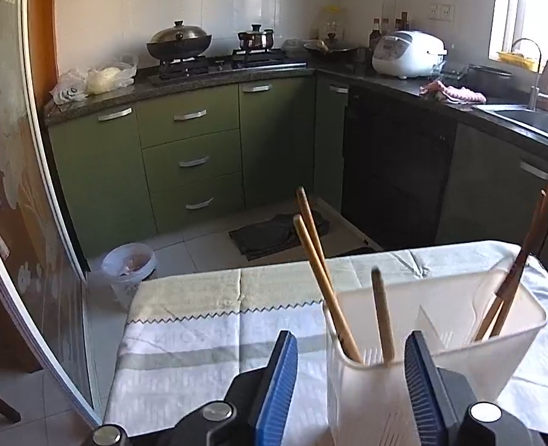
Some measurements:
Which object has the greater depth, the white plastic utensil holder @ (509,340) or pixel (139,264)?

Farther: pixel (139,264)

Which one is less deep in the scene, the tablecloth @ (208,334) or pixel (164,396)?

Pixel (164,396) is nearer the lens.

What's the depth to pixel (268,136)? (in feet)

Estimated at 5.8 ft.

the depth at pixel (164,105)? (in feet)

I'd say 4.9 ft.

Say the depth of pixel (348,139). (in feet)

The camera is 5.2 ft from pixel (348,139).

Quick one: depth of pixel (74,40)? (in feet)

It's roughly 5.2 ft from the lens.

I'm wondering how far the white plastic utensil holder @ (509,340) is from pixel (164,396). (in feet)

Around 1.0 ft.

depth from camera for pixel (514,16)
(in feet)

Looks like 4.1 ft.

